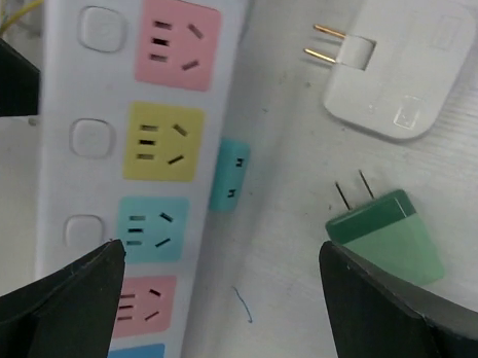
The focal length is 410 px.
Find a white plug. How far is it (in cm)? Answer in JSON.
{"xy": [402, 61], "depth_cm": 18.8}
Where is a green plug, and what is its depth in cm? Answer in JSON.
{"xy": [387, 240], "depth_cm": 18.6}
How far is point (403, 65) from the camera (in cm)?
18.8
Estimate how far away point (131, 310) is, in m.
0.192
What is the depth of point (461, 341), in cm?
6.1
